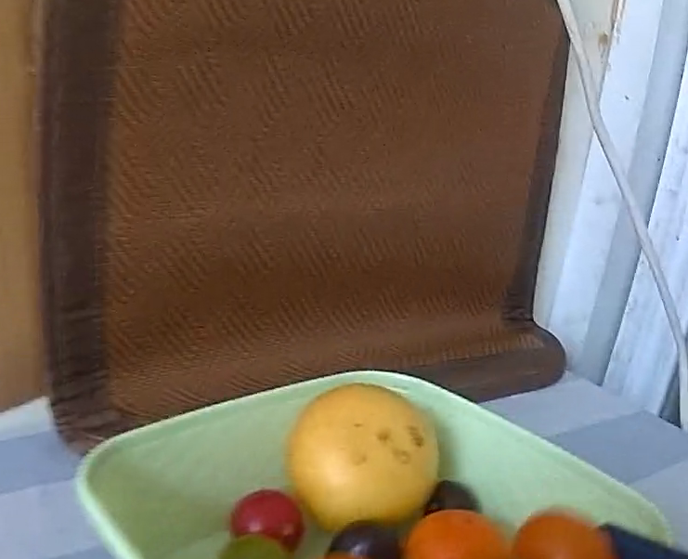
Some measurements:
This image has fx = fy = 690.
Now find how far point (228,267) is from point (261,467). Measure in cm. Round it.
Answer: 14 cm
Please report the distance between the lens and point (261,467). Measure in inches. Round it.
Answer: 11 in
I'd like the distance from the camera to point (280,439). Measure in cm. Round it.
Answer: 29 cm
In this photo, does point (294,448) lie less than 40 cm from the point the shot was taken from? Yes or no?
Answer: Yes
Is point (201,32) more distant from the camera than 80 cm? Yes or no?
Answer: No
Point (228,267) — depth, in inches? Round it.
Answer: 16 in
